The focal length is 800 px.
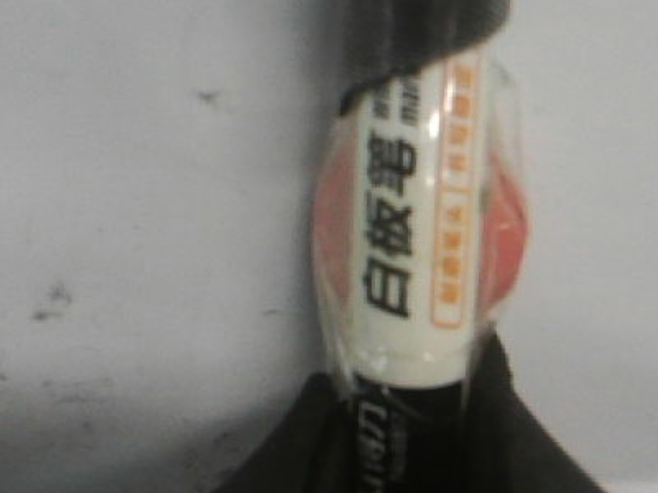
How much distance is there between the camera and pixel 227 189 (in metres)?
0.122

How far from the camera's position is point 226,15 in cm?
11.3

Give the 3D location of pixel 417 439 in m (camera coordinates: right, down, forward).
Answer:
(0.011, 0.025, 0.103)

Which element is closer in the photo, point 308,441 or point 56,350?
point 308,441

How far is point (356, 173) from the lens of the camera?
0.323 feet

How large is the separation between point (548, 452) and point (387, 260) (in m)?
0.030

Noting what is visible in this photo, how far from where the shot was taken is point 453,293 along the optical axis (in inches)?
3.88

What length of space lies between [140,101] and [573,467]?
3.01 inches

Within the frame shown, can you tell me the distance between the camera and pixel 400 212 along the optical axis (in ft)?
0.315

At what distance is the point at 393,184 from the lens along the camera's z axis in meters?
0.096

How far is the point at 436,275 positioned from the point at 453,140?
0.017 meters

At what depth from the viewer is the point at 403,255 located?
0.319 ft

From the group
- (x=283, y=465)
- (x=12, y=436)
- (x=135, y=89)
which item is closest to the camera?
(x=283, y=465)

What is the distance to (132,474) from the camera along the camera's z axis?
0.143 metres

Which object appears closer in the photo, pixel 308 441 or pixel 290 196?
pixel 308 441

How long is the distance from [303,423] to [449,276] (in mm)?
28

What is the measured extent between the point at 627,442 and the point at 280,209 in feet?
0.235

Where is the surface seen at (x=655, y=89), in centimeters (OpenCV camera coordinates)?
(4.7, -2.3, 11.2)

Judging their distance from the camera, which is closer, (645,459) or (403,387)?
(403,387)

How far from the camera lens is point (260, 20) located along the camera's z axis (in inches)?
4.44

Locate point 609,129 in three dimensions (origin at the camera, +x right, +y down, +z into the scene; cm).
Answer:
(4.1, -1.7, 11.5)

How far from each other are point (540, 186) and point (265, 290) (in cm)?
4.5

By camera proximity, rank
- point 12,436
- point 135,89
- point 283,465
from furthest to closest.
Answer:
1. point 12,436
2. point 135,89
3. point 283,465
